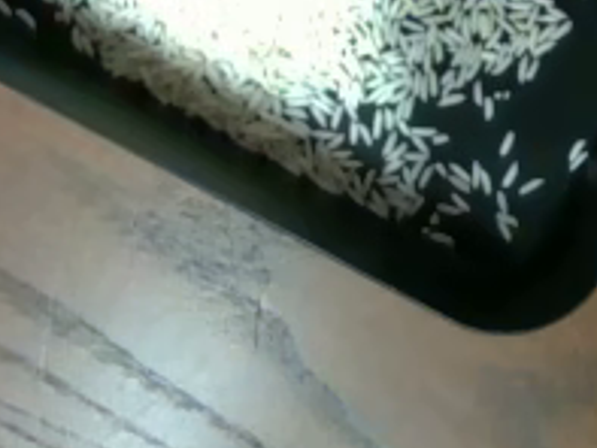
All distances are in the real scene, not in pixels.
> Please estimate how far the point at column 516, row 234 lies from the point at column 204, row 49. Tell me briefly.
roughly 4 inches
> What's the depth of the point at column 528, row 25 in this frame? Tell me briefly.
It's about 10 inches away.
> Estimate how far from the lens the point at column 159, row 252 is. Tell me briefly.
Estimated at 11 inches.
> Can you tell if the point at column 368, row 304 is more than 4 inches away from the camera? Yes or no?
yes
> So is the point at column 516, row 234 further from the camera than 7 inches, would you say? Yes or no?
yes
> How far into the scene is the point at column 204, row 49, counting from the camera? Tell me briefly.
Around 10 inches.
